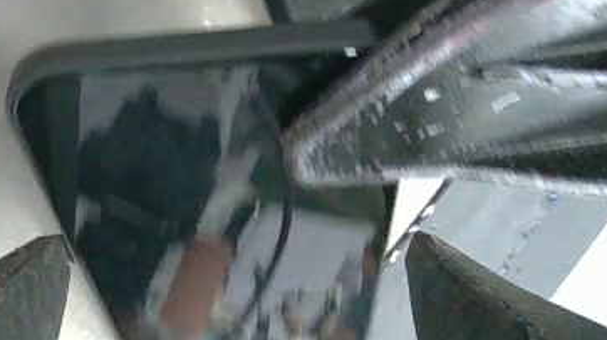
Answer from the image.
<question>From fingertips to the phone @ (233, 275), what's the distance (centimetres)?</question>
<answer>0.7</answer>
